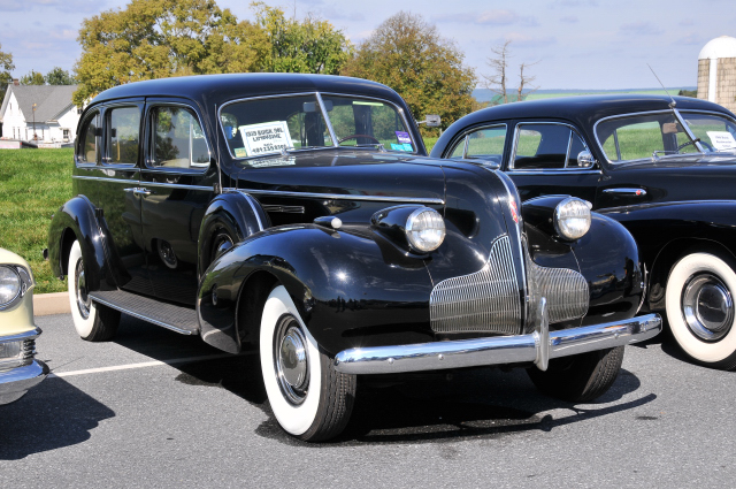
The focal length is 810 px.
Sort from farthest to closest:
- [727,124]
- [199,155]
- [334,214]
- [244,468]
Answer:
1. [727,124]
2. [199,155]
3. [334,214]
4. [244,468]

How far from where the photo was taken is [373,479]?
3525 millimetres

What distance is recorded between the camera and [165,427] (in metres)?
4.32

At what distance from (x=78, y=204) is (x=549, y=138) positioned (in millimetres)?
3982

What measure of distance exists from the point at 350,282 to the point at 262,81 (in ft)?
7.96

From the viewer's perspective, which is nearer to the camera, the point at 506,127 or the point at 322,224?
the point at 322,224

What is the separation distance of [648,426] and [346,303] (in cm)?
179

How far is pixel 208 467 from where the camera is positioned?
3.70 metres

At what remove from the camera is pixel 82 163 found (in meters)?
7.00

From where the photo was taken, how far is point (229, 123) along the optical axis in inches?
211

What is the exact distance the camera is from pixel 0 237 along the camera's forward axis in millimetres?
10617

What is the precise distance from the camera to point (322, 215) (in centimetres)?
459

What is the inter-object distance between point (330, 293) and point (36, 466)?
1582 millimetres

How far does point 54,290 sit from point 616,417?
6166 mm

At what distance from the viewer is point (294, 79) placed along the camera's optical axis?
5660mm

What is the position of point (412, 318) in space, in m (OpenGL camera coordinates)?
(0.20, -0.34, -3.71)

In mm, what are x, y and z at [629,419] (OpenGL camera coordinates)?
(1402, -937, -4348)

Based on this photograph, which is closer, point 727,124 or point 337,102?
point 337,102

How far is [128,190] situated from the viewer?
19.9ft

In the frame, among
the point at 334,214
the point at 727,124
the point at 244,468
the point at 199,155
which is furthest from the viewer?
the point at 727,124

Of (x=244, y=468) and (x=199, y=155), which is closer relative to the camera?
(x=244, y=468)

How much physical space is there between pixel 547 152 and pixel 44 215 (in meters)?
8.29

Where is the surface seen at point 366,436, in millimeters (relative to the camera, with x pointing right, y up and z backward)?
(-9, -982, -4148)
